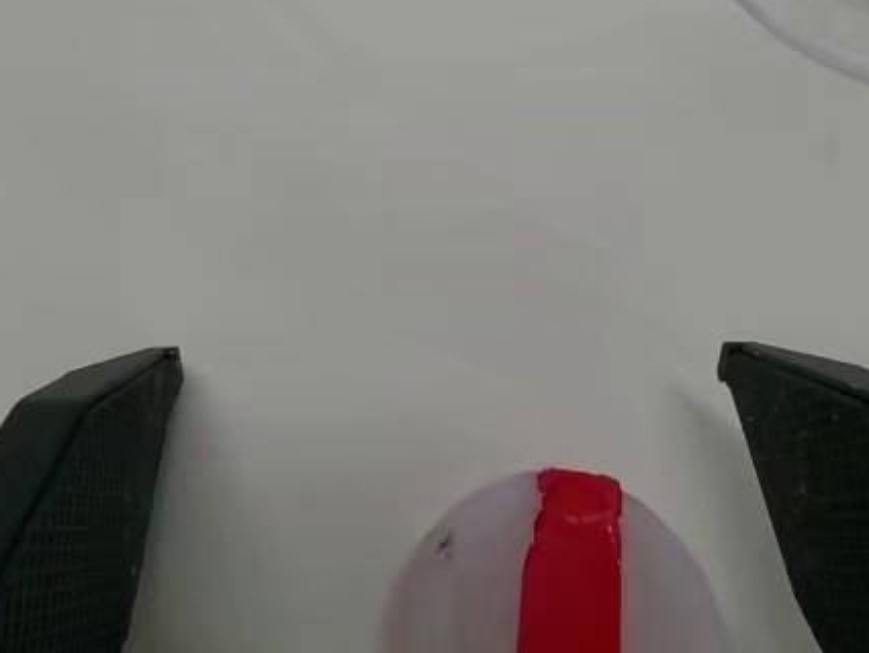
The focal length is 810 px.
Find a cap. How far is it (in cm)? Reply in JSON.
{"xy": [557, 635], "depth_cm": 8.1}
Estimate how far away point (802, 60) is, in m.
0.18
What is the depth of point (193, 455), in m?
0.10
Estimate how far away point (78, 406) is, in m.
0.07
